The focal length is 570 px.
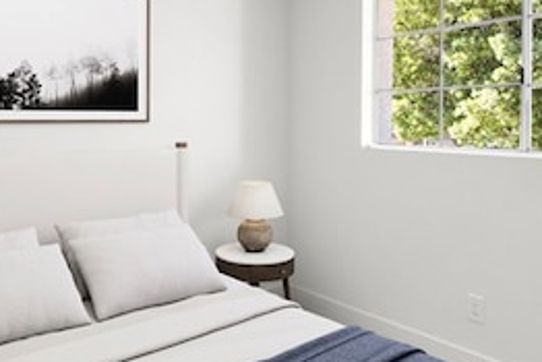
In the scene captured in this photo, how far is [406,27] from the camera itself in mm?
3405

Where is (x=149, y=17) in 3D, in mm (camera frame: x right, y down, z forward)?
(-710, -955, 3142)

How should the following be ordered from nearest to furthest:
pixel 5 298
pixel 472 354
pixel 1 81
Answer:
pixel 5 298, pixel 1 81, pixel 472 354

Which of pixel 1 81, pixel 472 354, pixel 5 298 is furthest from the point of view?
pixel 472 354

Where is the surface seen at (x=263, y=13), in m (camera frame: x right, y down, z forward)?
(-0.06, -1.15, 3.76)

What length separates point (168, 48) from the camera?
3269 millimetres

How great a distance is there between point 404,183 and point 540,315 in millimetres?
929

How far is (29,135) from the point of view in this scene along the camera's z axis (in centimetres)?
276

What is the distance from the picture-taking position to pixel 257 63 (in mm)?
3768

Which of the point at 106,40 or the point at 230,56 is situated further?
the point at 230,56

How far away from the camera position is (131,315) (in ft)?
7.62

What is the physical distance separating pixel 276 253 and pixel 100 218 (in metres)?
1.03

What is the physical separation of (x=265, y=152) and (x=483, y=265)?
1.53 meters

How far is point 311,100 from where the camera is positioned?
151 inches

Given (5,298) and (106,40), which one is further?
(106,40)

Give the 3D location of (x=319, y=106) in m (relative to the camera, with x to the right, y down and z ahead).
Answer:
(0.31, -0.51, 3.79)

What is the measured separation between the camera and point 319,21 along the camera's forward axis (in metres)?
3.72

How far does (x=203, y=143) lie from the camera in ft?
11.5

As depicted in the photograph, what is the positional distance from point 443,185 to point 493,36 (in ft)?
2.71

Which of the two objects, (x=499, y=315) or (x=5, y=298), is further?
(x=499, y=315)

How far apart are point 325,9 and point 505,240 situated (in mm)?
1781

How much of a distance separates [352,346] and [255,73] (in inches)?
86.5

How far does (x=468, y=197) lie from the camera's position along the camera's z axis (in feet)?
10.0
